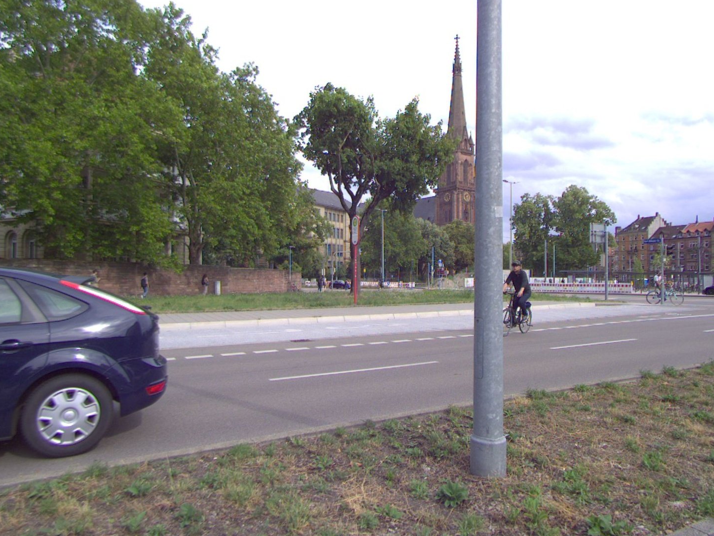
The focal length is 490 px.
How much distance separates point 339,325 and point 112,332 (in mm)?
10707

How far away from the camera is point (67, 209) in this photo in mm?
27662

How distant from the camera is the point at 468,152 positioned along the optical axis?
3301 mm

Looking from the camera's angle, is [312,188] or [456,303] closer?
[456,303]

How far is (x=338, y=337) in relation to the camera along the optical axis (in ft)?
39.7

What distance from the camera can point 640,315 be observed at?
1631 centimetres

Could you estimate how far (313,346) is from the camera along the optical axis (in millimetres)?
10361

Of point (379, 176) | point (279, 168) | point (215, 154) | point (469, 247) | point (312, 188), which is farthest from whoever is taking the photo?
point (312, 188)

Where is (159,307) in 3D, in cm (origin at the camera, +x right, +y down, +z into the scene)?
(-172, 33, 429)

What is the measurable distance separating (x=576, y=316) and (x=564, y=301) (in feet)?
17.3

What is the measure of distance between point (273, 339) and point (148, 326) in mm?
7529

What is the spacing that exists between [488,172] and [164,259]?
3260 centimetres

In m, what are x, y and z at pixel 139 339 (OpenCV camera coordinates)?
(-1.80, 0.57, 4.07)

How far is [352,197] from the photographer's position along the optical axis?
2590 cm

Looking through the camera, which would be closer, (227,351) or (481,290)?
(481,290)

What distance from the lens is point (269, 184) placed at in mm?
39971

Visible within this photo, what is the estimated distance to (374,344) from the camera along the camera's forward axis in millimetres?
10428

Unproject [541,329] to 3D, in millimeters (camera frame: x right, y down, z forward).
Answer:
(4960, 1605, 13069)

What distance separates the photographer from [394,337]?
1175 cm

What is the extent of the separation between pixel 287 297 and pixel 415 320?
23.1 ft

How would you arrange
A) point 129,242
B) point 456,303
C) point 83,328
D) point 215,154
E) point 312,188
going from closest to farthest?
1. point 83,328
2. point 456,303
3. point 129,242
4. point 215,154
5. point 312,188

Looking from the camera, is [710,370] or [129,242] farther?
[129,242]

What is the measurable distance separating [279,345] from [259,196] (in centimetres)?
2951
